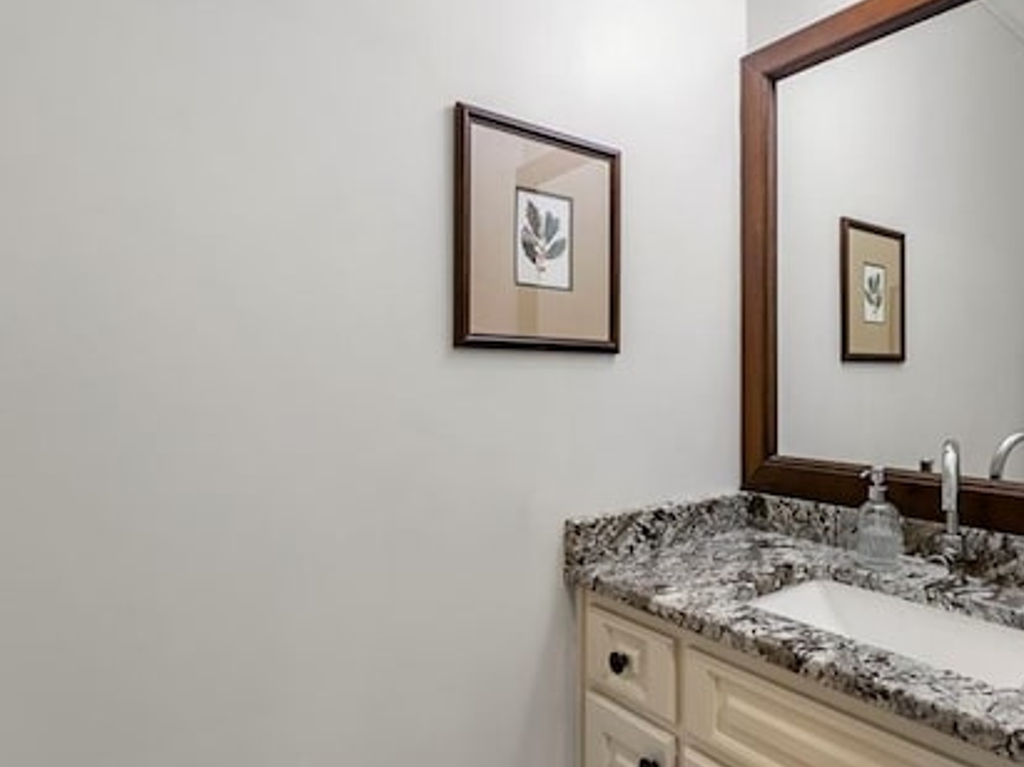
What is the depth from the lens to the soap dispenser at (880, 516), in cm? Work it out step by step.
Edges: (880, 465), (880, 568)
Physical size across the view ≈ 20.9 cm
Apparent size = 568 - 465 = 103 px
Focal length ≈ 700 px
Distance = focal length × physical size / apparent size = 700 × 20.9 / 103 = 142.0 cm
